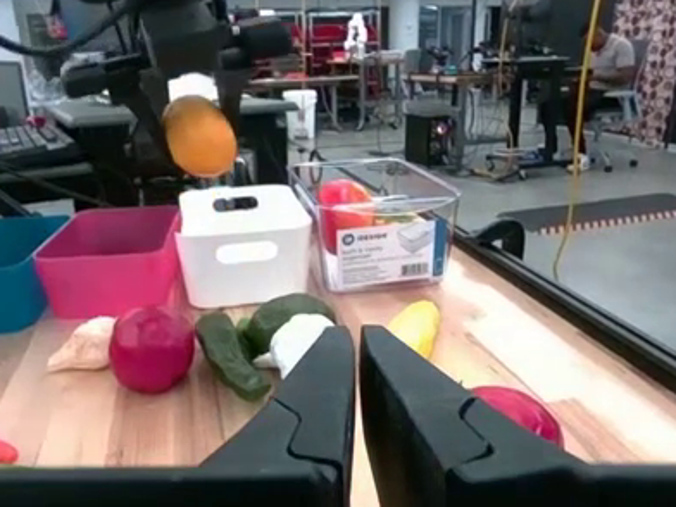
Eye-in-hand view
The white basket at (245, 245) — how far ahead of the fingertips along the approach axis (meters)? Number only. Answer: 0.426
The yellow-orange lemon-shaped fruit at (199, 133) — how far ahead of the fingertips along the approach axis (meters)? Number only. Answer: 0.371
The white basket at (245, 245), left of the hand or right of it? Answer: left
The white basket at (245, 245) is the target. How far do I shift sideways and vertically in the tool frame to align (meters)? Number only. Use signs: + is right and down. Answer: -0.066, 0.129
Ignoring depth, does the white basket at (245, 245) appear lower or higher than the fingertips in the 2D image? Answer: higher
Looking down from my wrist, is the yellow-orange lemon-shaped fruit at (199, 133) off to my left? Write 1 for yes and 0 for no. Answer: 1
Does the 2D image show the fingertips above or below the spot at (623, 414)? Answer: above
